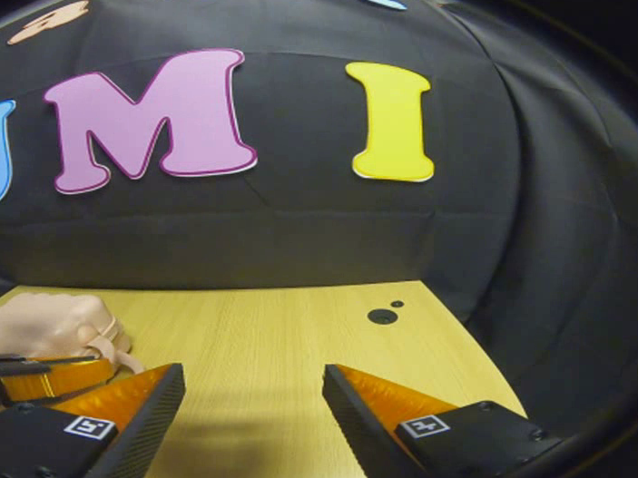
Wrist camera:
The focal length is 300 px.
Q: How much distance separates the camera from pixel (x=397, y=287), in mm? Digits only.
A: 609
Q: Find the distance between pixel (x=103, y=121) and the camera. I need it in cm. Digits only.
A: 34.7
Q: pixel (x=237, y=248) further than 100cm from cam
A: no
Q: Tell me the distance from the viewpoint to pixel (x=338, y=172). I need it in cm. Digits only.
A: 48.8
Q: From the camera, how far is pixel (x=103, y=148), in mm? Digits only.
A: 363
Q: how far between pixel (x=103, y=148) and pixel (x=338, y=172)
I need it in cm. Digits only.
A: 40.7
